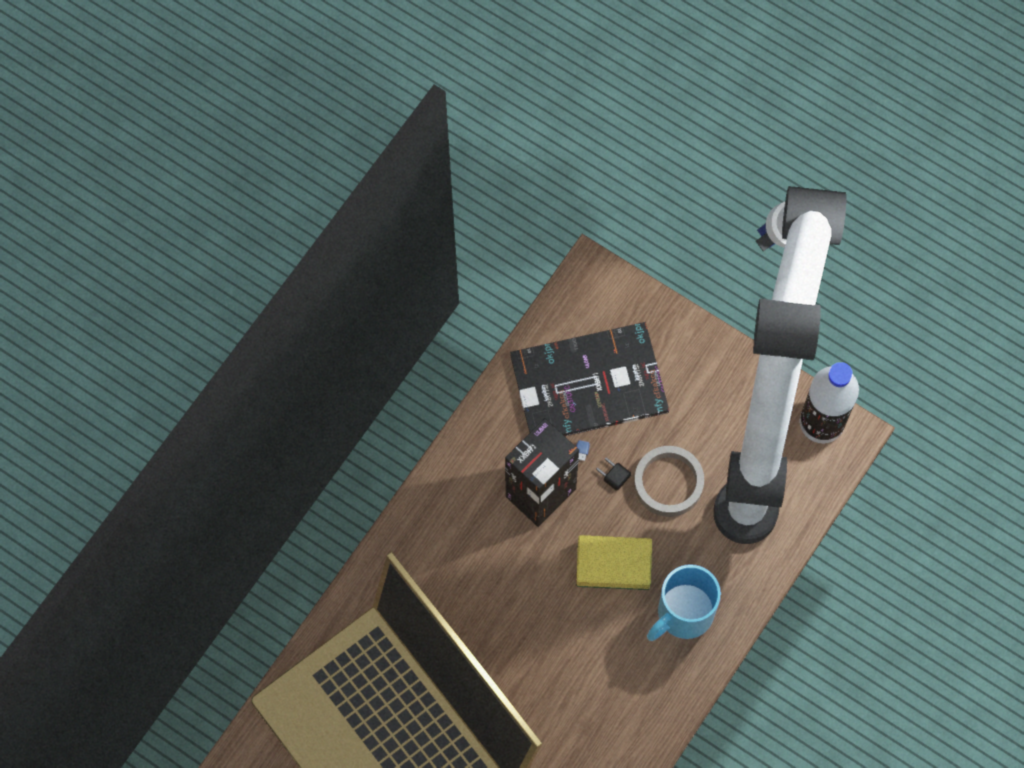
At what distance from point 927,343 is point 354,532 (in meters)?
1.025

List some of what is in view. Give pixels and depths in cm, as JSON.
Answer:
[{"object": "box", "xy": [541, 472], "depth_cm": 319.6}]

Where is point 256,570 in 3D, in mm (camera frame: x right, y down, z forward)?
(-417, 304, 3980)

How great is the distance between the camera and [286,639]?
399.3 centimetres

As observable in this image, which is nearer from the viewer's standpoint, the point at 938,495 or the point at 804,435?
the point at 804,435

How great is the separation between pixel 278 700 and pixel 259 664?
0.710m

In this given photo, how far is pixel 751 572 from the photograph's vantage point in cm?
334.5

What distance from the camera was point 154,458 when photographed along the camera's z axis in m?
3.221

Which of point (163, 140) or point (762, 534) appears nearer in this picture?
point (762, 534)

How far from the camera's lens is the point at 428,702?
327.5 centimetres

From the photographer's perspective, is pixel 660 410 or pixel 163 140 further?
pixel 163 140

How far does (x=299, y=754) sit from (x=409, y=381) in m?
1.020

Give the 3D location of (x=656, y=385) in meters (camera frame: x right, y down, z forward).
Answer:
(0.203, 0.002, 3.417)

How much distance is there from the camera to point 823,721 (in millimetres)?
3947

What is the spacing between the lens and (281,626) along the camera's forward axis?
4.000 m

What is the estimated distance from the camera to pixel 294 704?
327.5cm

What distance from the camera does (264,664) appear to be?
3979 mm

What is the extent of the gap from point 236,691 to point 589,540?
2.926ft
